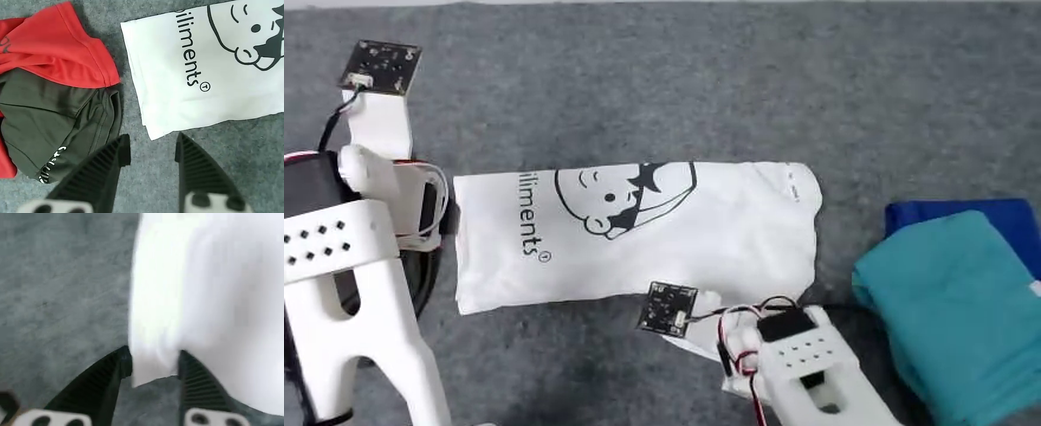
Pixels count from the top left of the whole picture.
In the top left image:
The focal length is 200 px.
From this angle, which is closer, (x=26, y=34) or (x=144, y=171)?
(x=26, y=34)

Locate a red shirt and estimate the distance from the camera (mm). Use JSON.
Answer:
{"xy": [57, 49], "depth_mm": 207}

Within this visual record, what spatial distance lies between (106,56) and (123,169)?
150 mm

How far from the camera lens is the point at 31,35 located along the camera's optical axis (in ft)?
0.710

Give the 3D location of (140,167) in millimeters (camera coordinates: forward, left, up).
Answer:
(268, 1, -81)

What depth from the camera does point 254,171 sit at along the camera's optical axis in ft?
0.839

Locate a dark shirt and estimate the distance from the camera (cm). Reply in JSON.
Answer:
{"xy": [53, 120], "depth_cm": 23.6}

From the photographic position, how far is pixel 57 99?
0.772 ft

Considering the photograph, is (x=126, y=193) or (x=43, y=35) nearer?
(x=43, y=35)

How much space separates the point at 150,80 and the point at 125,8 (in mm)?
92

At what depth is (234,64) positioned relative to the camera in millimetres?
244

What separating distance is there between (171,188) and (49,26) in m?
0.249

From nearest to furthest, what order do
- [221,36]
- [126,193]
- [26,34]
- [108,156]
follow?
[108,156], [26,34], [221,36], [126,193]

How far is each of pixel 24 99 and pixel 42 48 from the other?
62mm

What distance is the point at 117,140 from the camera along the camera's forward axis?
4.87 inches

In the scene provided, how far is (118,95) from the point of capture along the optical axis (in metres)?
0.244

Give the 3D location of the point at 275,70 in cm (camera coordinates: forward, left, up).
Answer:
(24.0, -16.1, 4.3)

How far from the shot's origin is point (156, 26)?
0.245 metres

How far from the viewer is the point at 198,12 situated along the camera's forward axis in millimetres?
241
